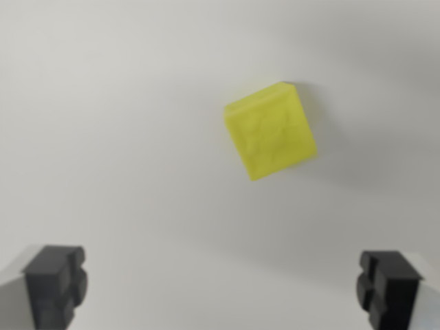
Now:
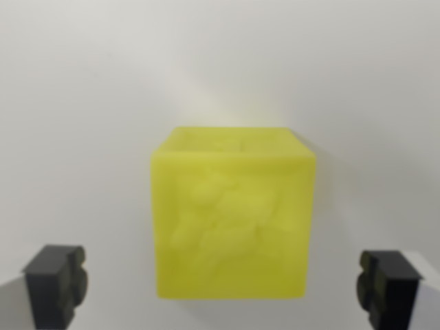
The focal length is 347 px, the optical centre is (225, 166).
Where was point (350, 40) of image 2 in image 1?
[292, 23]
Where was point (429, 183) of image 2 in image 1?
[370, 76]
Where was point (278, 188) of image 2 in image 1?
[283, 107]
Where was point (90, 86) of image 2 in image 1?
[174, 106]
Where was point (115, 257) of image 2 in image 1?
[221, 190]
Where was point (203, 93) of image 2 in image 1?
[230, 84]
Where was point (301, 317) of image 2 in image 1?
[335, 182]
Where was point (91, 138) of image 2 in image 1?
[185, 132]
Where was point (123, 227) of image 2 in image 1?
[218, 172]
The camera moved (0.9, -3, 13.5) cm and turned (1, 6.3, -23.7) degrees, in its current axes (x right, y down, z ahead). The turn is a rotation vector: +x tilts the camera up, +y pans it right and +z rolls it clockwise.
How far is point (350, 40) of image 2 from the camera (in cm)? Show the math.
In image 1: (292, 23)
Lens distortion: small
Corrected for the turn = (292, 23) rotated by (-1, -6.3, 23.7) degrees = (303, 63)
Parallax in x = 303 − 350 = -47 px
Pixels from centre = 303 − 225 = 78 px
Depth = (focal length × move right − pixels from centre × move ahead) / parallax = (347 × 0.9 − 78 × 13.5) / (-47) = (312.3 − 1053) / (-47) = -740.7 / (-47) = 15.8 cm
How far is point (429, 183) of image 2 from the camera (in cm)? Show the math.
In image 1: (370, 76)
Lens distortion: small
Corrected for the turn = (370, 76) rotated by (-1, -6.3, 23.7) degrees = (349, 141)
Parallax in x = 349 − 429 = -80 px
Pixels from centre = 349 − 225 = 124 px
Depth = (focal length × move right − pixels from centre × move ahead) / parallax = (347 × 0.9 − 124 × 13.5) / (-80) = (312.3 − 1674) / (-80) = -1361.7 / (-80) = 17.0 cm
